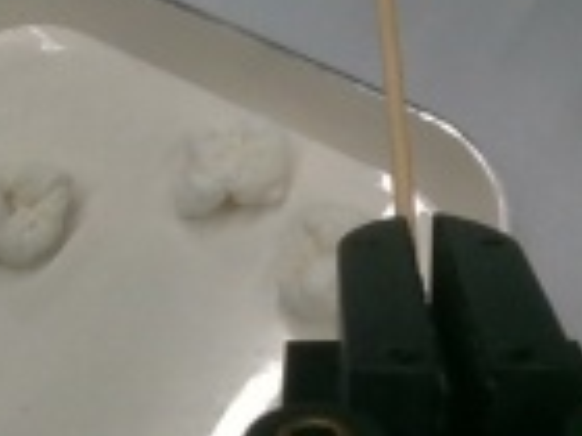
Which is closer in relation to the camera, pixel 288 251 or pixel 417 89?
pixel 288 251

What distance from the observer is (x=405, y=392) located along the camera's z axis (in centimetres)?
7.5

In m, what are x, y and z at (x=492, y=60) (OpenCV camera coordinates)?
(0.051, -0.040, 0.229)

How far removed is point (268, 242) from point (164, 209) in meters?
0.03

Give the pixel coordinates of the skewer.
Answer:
[388,56]

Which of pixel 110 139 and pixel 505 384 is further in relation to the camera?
pixel 110 139

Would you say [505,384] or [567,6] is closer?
[505,384]

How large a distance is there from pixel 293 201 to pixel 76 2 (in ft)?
0.25

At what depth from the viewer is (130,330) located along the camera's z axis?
7.35 inches

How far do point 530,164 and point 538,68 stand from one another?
0.03m

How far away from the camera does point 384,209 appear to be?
20.2 cm

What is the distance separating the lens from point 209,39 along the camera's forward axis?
0.21 m

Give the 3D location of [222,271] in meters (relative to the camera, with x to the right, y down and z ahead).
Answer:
(-0.014, 0.012, 0.194)

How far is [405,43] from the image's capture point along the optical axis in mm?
232

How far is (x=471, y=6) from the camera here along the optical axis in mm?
239

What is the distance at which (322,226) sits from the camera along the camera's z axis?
0.19 m

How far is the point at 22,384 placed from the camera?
0.594ft

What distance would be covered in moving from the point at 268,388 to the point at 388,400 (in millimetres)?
107
